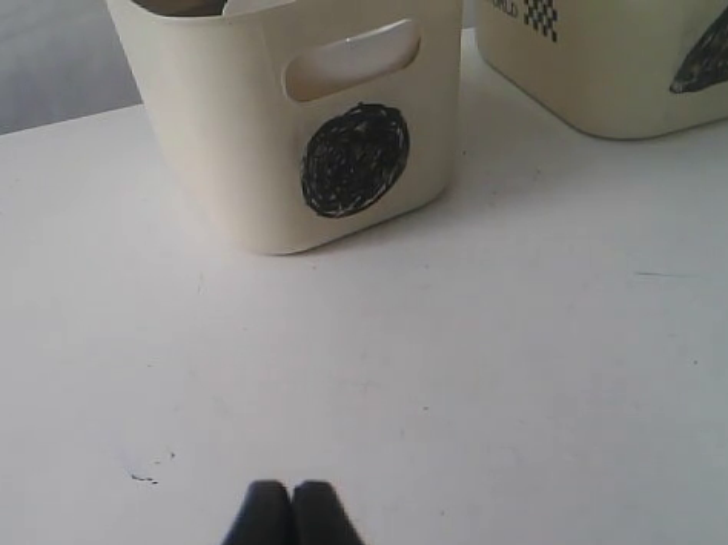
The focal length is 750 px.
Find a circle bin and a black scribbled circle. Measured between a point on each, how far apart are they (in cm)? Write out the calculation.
Circle bin: pixel (304, 114), depth ≈ 39.9 cm
Black scribbled circle: pixel (355, 157), depth ≈ 43.0 cm
Difference across the image ≈ 3.4 cm
Depth difference = 43.0 − 39.9 = 3.1 cm
Total distance = √(difference across the image² + depth difference²) = √(3.4² + 3.1²) = 4.6 cm
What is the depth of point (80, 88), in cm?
74.4
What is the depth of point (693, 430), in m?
0.313
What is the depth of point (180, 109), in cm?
41.1
